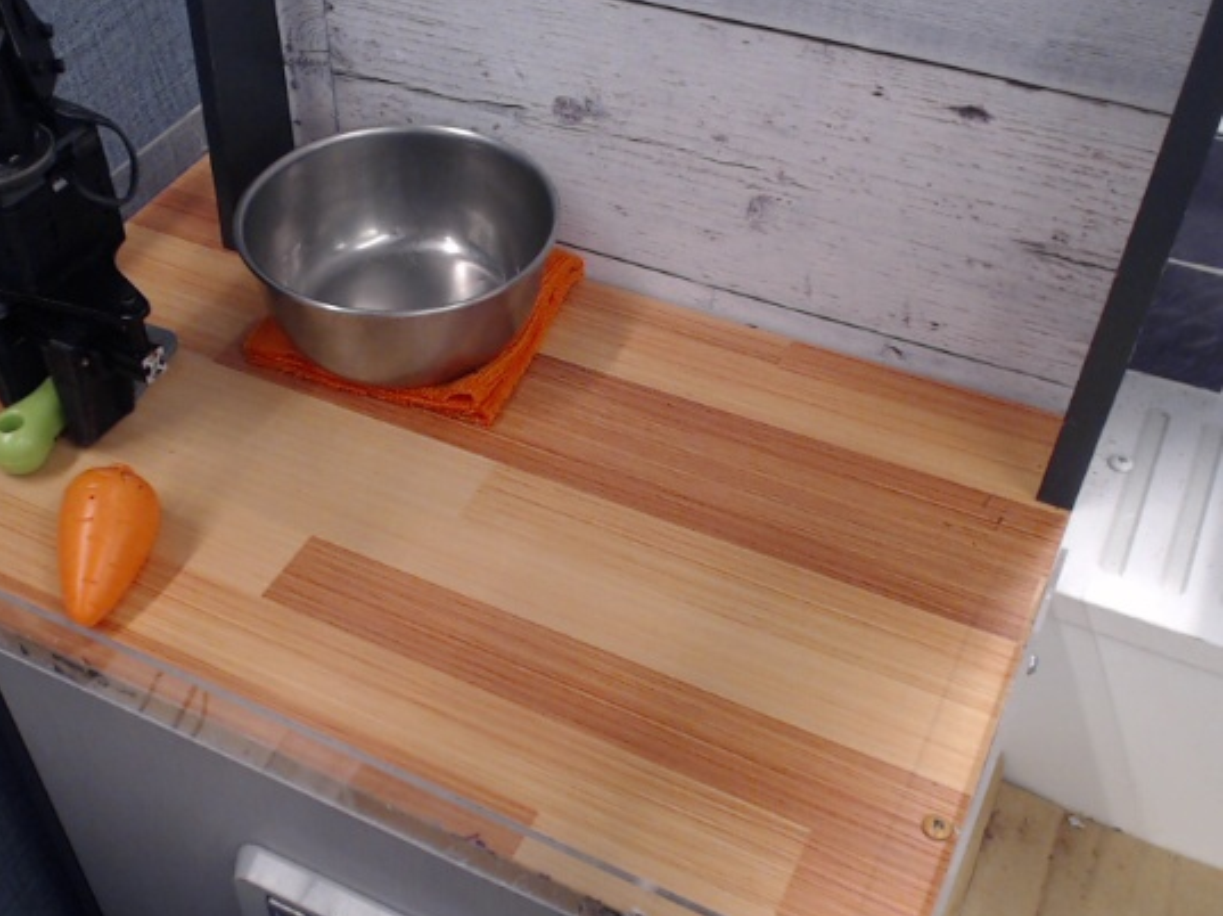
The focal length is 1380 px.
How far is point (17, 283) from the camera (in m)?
0.461
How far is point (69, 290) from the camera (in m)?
0.461
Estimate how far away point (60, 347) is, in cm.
46.6
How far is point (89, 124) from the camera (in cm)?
46.0
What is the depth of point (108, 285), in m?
0.462
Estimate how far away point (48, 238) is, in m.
0.457
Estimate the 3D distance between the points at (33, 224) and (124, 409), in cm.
8.3
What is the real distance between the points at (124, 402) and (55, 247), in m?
0.067
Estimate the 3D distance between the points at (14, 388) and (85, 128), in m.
0.107
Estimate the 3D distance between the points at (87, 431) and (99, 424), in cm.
0.7
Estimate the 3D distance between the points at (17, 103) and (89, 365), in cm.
8.9
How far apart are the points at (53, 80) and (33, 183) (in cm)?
3.4
